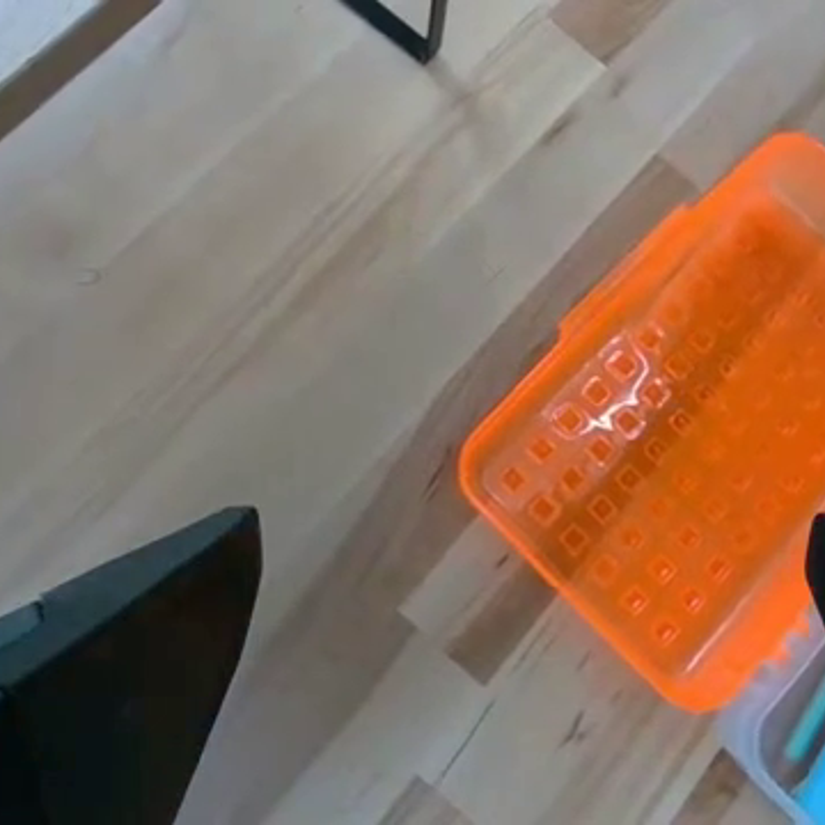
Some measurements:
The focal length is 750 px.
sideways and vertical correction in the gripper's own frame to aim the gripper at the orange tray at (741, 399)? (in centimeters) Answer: 9.9 centimeters to the right / 4.5 centimeters down
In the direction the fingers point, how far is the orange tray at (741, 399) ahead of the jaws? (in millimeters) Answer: about 207 millimeters
